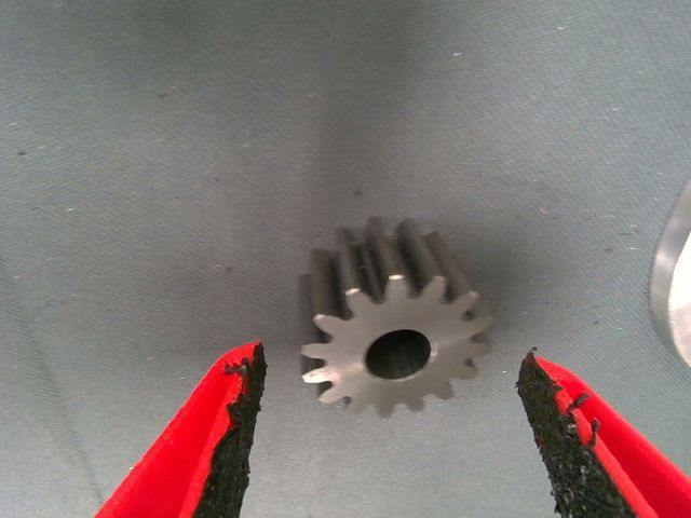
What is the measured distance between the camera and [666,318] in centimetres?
12.9

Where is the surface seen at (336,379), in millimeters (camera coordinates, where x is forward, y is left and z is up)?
(96, 4, -26)

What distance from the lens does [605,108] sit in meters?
0.096

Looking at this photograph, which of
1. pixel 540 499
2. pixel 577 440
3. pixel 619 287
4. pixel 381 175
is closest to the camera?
pixel 577 440

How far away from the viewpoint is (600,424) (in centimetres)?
7.1

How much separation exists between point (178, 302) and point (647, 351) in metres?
0.155

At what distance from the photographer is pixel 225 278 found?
10.7cm

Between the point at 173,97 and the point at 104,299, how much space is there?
5.5 centimetres

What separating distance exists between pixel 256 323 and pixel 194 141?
51mm

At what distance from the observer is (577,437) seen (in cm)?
7.2

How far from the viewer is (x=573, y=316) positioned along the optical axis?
0.132 meters

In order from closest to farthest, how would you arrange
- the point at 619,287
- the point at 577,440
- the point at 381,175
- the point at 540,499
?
the point at 577,440
the point at 381,175
the point at 619,287
the point at 540,499

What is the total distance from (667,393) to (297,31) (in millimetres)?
184

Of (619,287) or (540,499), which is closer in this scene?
(619,287)

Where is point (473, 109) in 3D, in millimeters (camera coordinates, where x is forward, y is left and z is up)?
(92, -26, 34)

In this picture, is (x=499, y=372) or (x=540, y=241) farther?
(x=499, y=372)

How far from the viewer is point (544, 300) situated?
127 mm

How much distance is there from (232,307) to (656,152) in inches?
4.54

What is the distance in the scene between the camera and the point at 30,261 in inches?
3.81

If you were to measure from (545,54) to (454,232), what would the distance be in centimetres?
4.4

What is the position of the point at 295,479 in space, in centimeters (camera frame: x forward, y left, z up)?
(16.1, 2.2, -8.3)

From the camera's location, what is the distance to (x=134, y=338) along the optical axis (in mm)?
113

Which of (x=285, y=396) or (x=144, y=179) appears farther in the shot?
(x=285, y=396)
